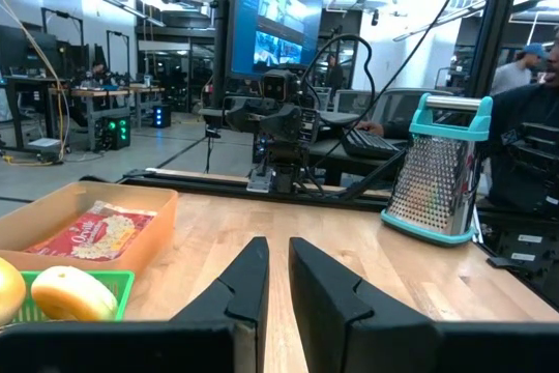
| end effector approach offset of the red popcorn packet seen at (99, 231) | 31.9 centimetres. |
| the red popcorn packet seen at (99, 231) left-right offset from the jaws | Left by 21.4 centimetres. |
